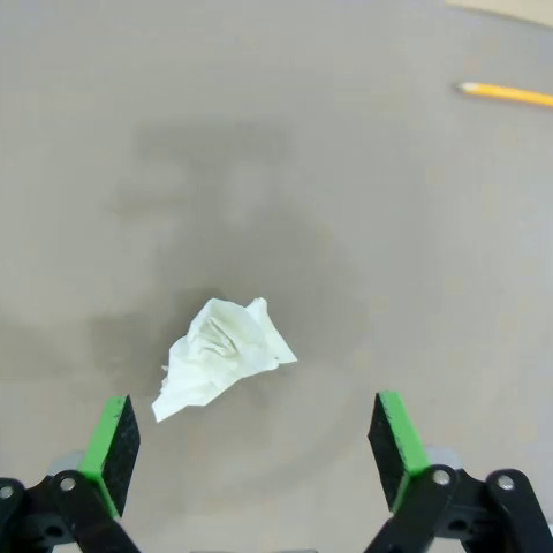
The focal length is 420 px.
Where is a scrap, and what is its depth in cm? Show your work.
Pixel: (224, 351)
Edge pixels: (192, 320), (226, 390)
Span in pixels = √((226 - 192)² + (390 - 320)²) = 78 px
True span ≈ 4.4 cm
Distance from the camera = focal length · true span / span in pixels = 420 · 4.4 / 78 = 23.7 cm
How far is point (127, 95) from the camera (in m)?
0.201
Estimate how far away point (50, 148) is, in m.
0.200
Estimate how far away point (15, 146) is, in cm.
19.6
